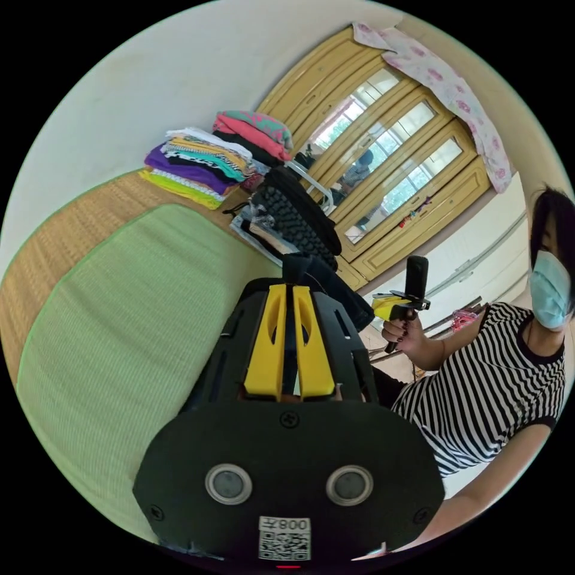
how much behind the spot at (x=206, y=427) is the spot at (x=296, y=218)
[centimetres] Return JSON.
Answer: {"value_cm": 57.5}
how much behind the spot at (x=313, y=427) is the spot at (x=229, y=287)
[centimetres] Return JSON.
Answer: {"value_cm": 40.0}
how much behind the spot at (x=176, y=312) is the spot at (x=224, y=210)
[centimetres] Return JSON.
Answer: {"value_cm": 40.5}
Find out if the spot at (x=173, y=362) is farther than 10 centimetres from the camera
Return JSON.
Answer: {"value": true}
